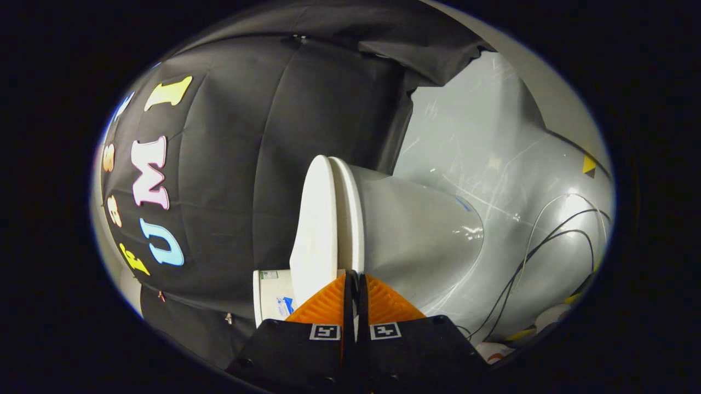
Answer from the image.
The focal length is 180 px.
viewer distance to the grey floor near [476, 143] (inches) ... 15.8
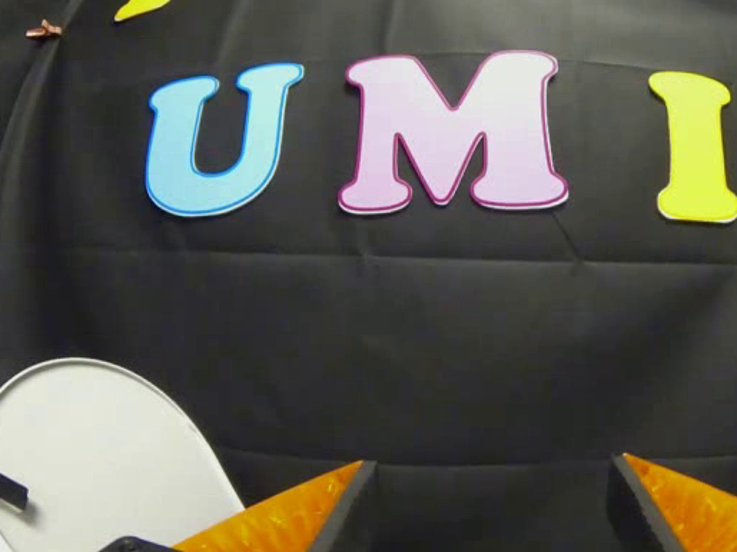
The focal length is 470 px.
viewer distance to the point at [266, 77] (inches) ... 30.6
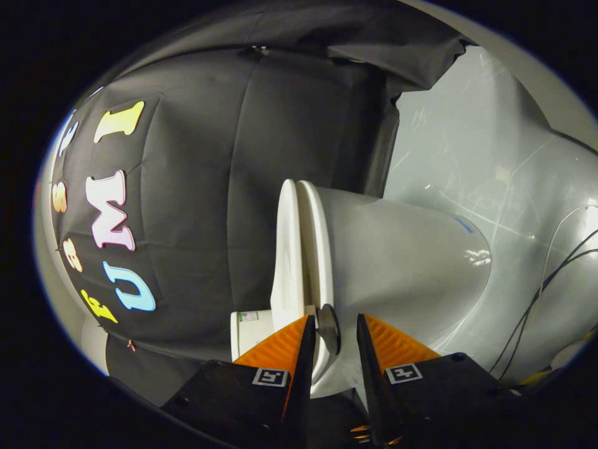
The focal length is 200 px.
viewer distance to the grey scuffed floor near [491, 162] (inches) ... 10.8
